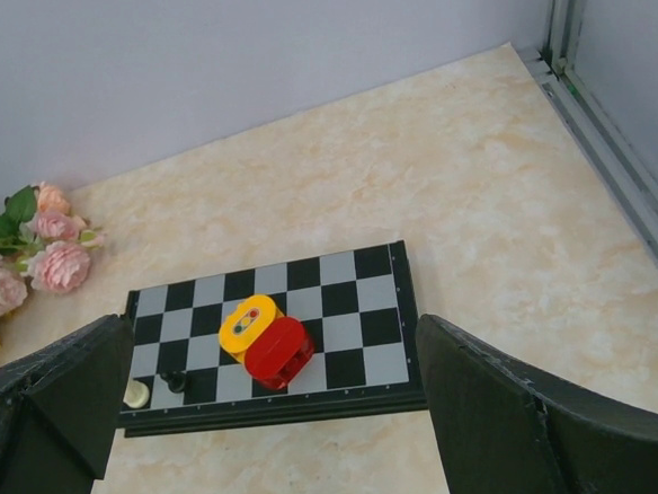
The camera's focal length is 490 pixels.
[request] For this image, determine the depth of point column 467, row 472.
[reply] 110 millimeters
[request] From this vantage point, how far off is point column 216, row 14?
[reply] 570 millimeters
[request] What is the distance between the camera and point column 153, row 26?
[reply] 567 millimeters
[request] Report the depth value at point column 467, row 405.
[reply] 110 millimeters
[request] So how far away from us is point column 6, row 328 in this picture?
[reply] 615 millimeters
[request] Which sits in front relative to the camera, point column 445, row 256 or point column 566, row 360?
[reply] Point column 566, row 360
